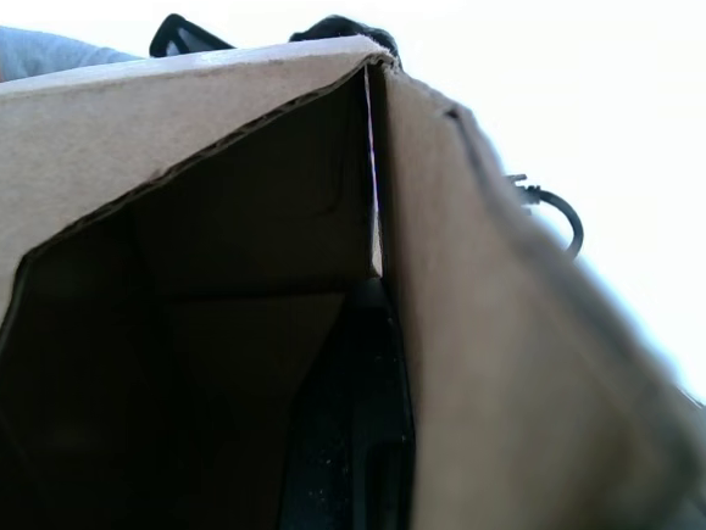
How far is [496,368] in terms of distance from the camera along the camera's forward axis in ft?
0.15

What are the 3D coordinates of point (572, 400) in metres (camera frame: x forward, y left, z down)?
(0.037, -0.017, 0.010)

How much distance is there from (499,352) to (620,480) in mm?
15

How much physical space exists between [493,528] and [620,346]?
24 mm

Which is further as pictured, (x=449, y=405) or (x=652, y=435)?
(x=449, y=405)

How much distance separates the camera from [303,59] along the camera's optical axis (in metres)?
0.05

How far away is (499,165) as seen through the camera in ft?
0.17

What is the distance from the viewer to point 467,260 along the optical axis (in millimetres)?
52

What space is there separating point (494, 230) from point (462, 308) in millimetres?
11

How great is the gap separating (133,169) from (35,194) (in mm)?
11

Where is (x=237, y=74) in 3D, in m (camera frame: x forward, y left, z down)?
(0.053, 0.013, -0.021)

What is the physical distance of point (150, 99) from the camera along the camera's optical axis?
0.164 ft

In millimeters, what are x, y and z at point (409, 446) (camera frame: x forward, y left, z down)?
(60, -7, 22)

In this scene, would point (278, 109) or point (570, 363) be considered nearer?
point (570, 363)

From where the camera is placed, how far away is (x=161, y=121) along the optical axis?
51 mm

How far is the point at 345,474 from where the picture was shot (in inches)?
2.11

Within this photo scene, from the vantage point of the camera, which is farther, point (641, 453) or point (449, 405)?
point (449, 405)

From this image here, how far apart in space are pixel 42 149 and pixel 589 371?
5.8 centimetres

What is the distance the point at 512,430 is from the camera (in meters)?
0.04

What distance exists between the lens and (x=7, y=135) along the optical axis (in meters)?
0.05
